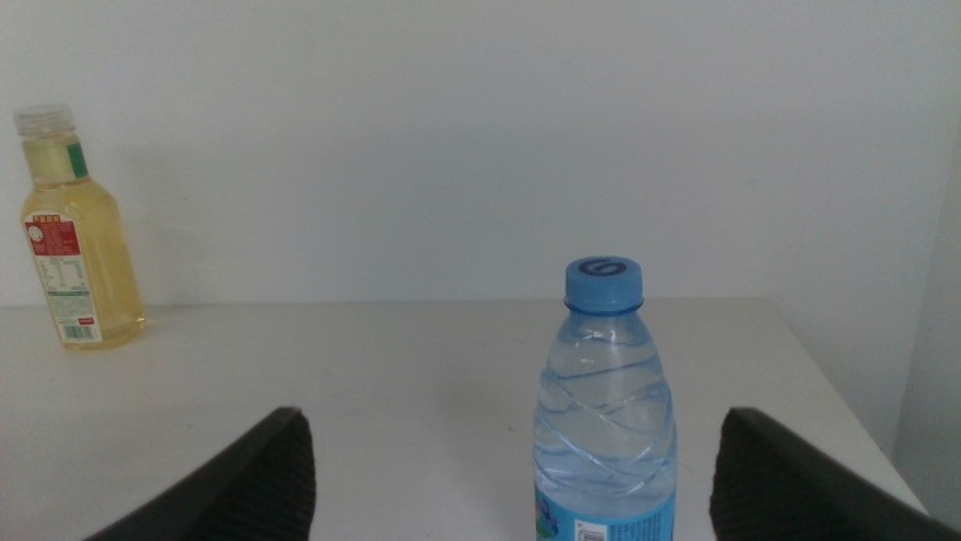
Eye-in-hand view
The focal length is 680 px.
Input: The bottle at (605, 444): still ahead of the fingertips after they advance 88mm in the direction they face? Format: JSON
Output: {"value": true}
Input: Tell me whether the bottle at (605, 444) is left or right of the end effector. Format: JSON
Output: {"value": "right"}
